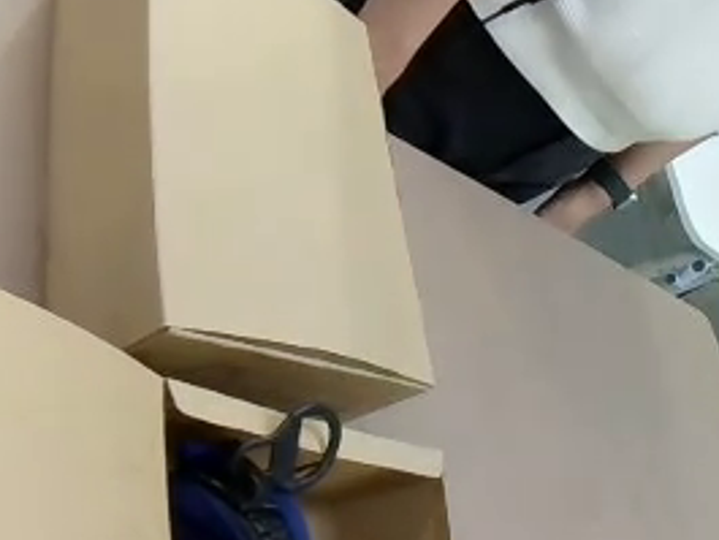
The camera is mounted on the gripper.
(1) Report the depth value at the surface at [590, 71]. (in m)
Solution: Roughly 0.830 meters.
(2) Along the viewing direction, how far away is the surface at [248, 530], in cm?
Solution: Roughly 37.6 centimeters.
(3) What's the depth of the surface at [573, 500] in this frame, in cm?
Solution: Roughly 77.1 centimeters.
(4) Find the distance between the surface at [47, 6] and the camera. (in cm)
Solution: Roughly 51.6 centimeters.
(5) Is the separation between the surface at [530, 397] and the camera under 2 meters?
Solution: Yes.
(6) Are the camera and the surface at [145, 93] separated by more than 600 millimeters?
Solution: No.
